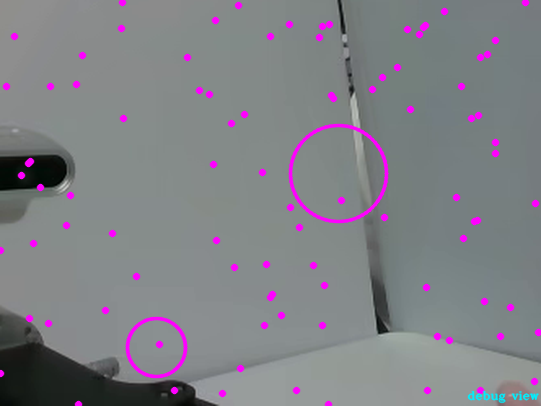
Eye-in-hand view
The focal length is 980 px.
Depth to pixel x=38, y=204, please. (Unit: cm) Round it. 88
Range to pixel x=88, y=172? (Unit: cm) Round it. 90
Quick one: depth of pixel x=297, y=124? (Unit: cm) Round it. 98
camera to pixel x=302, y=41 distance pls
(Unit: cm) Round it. 99
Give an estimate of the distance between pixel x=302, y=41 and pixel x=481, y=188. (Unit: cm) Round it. 25
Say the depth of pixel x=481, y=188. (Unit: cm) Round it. 87
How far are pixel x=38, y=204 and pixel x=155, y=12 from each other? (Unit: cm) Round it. 21
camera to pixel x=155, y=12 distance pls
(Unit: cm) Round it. 92
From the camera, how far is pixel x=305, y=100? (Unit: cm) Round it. 99
